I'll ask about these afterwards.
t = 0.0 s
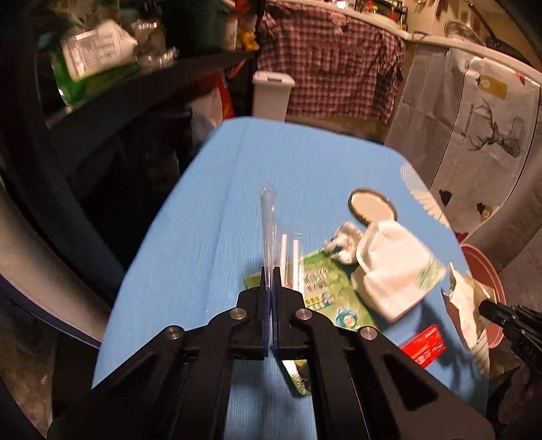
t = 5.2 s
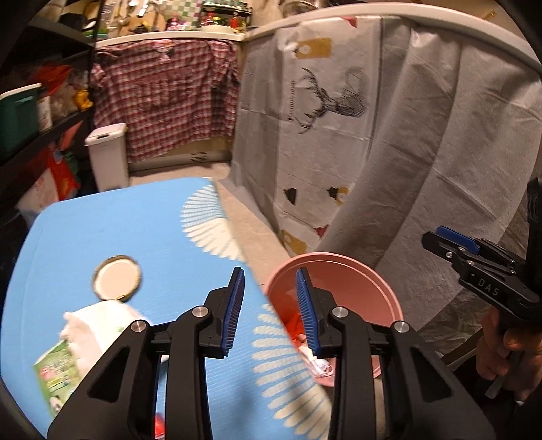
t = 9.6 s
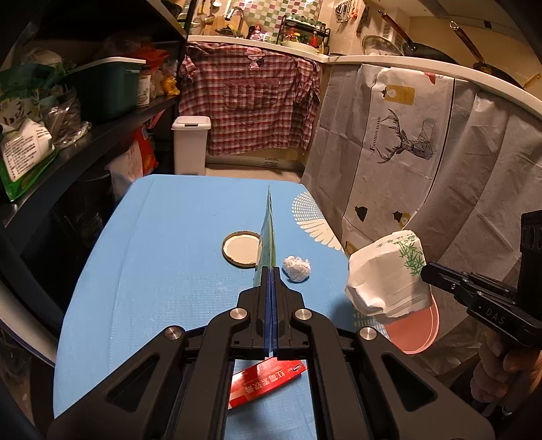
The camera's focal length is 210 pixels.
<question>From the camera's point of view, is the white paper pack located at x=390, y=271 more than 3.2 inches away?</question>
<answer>yes</answer>
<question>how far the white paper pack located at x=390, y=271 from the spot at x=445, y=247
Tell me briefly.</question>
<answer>Roughly 15.7 inches.</answer>
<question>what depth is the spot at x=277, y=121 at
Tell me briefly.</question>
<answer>Roughly 44.9 inches from the viewpoint.</answer>
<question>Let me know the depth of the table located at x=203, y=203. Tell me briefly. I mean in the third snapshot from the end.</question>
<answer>The depth is 9.5 inches.</answer>
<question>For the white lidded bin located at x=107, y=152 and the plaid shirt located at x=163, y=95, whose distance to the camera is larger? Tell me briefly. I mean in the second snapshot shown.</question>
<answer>The plaid shirt, by depth.</answer>
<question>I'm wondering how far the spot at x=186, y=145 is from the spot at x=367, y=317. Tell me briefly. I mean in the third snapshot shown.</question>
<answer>Roughly 39.3 inches in a straight line.</answer>
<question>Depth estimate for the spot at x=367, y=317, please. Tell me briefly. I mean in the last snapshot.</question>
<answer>Approximately 10.7 inches.</answer>
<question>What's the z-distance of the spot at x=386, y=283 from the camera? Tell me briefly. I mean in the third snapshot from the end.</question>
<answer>The depth is 6.5 inches.</answer>
